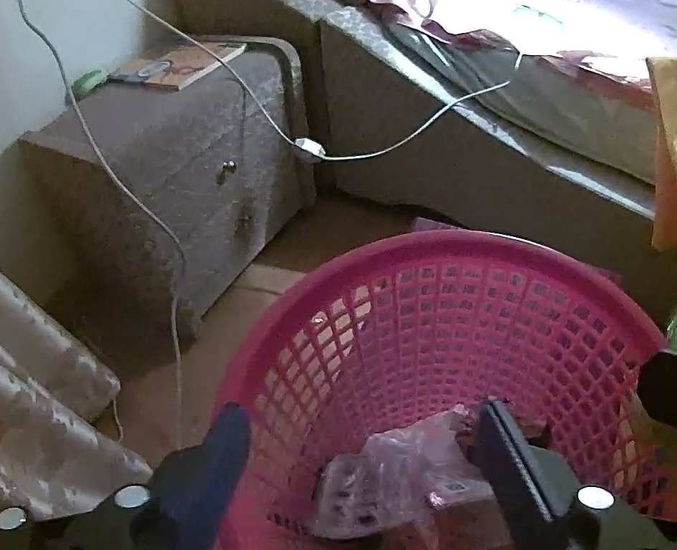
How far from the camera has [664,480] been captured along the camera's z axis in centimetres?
14.2

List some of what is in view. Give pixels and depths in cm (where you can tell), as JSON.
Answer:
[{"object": "blister pack", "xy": [355, 489], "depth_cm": 21.9}, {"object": "basket among clear wrappers", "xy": [434, 543]}, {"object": "pink basket", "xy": [434, 285], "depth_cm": 22.5}, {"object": "nightstand", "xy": [162, 163], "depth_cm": 62.9}, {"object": "bed", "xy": [648, 13], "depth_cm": 87.3}, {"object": "book", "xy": [179, 66], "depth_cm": 74.1}]

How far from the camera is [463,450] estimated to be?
231 millimetres

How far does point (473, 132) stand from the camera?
0.740 meters

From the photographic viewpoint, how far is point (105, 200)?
0.602 metres

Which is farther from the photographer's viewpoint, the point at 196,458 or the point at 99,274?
the point at 99,274

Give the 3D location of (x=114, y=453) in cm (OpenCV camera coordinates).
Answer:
(-33.5, 25.6, 55.4)

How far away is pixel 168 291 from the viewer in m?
0.728

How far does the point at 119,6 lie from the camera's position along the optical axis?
73.9 cm

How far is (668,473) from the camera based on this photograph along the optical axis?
5.39 inches

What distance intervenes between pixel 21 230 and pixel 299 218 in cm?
63.8

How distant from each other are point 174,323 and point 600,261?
82.5cm

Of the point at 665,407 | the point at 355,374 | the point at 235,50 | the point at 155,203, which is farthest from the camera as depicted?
the point at 235,50

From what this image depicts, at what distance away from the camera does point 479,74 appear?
0.714m

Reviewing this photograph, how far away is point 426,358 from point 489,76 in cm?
65.0

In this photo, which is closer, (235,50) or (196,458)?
(196,458)

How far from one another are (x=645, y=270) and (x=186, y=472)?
0.873 m

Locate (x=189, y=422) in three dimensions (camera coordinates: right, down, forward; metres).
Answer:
(-0.270, 0.260, 0.728)
